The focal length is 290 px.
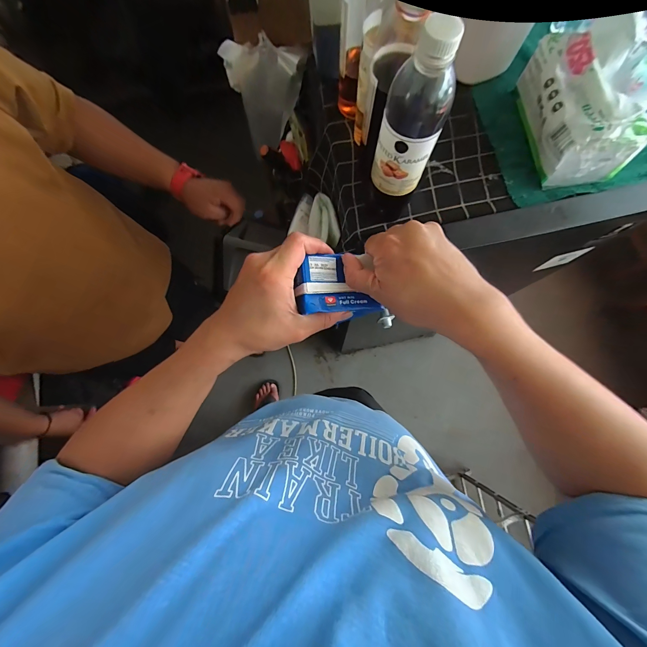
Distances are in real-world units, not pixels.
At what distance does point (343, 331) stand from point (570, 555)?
1.309 meters

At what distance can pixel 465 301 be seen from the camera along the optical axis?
0.240 m

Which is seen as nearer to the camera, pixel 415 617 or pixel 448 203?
pixel 415 617

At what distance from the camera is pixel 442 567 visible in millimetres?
189

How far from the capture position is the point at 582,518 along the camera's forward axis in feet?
0.769

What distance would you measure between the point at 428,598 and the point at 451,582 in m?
0.022

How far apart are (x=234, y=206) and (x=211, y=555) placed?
1.725 ft

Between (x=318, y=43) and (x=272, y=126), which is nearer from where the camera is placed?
(x=318, y=43)

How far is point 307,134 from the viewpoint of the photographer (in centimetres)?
64.7

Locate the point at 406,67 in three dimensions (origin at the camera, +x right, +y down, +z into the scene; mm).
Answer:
(76, -235, 270)

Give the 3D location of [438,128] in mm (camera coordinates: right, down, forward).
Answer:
(118, -199, 302)

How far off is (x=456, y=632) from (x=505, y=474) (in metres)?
1.415

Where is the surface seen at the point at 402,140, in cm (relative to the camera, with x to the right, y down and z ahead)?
(8.3, -19.1, 30.9)

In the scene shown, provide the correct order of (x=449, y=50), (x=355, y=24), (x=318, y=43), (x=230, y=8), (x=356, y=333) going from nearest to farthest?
(x=449, y=50), (x=355, y=24), (x=318, y=43), (x=230, y=8), (x=356, y=333)

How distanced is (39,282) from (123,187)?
1.114m

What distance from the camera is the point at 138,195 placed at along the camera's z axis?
1.443 m

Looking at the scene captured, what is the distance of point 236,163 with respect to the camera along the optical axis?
2.204 m

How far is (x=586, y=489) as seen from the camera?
0.822 feet

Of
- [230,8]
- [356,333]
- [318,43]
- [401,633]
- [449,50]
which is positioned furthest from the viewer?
[356,333]

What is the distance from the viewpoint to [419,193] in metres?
0.461

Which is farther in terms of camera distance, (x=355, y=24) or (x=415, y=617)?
(x=355, y=24)

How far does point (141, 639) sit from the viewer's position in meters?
0.144

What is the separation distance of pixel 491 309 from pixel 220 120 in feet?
7.756
